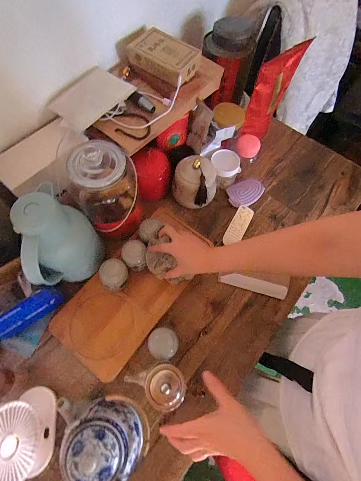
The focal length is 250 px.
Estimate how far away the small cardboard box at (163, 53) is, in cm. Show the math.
Endpoints: (130, 42), (195, 74)
Physical span ≈ 17.1 cm
Apparent span = sqrt((195 - 130)^2 + (74 - 42)^2) = 72 px
Distance = focal length * physical span / apparent span = 250 * 17.1 / 72 = 59.4 cm
